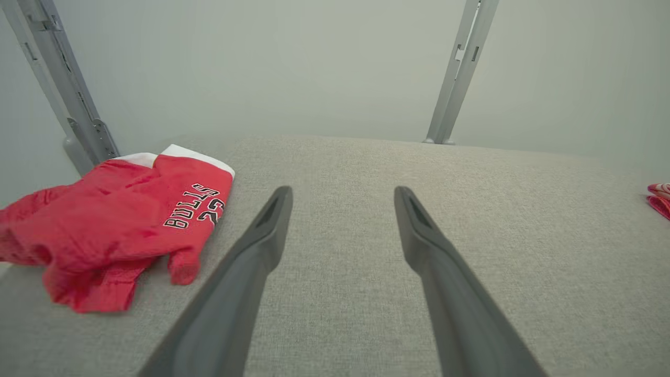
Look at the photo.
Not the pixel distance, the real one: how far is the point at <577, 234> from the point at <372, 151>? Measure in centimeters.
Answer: Approximately 27.9 centimetres.
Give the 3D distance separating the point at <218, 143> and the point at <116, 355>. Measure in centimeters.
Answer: Around 31.1 centimetres.
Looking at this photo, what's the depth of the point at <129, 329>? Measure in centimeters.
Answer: Its depth is about 18.1 centimetres.
